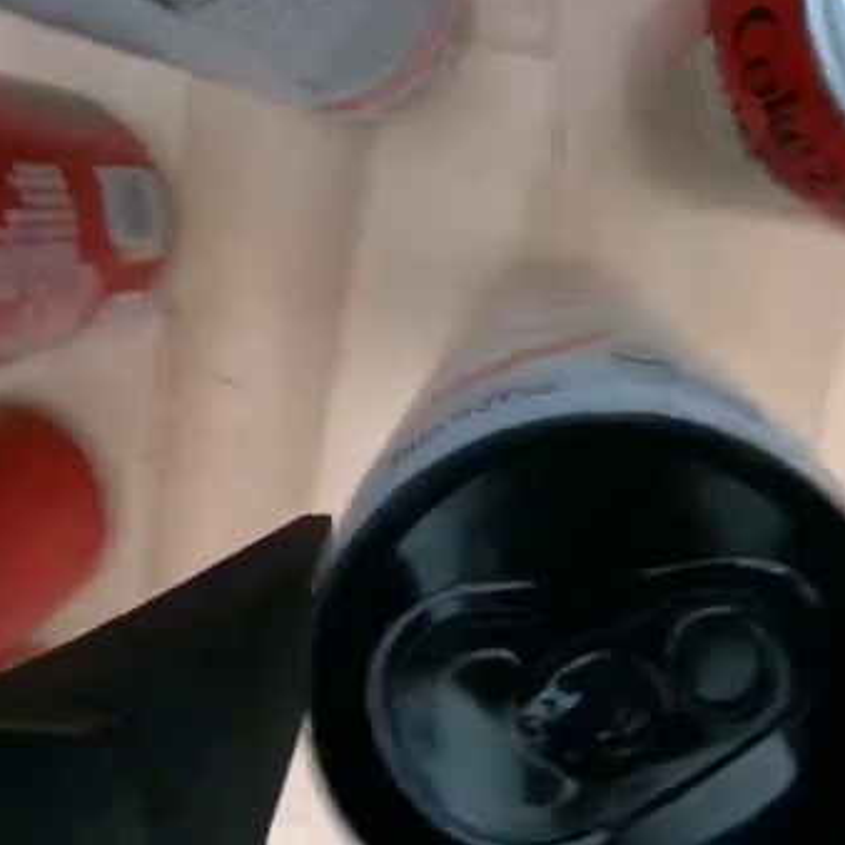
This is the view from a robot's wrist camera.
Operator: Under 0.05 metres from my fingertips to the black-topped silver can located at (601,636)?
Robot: Yes
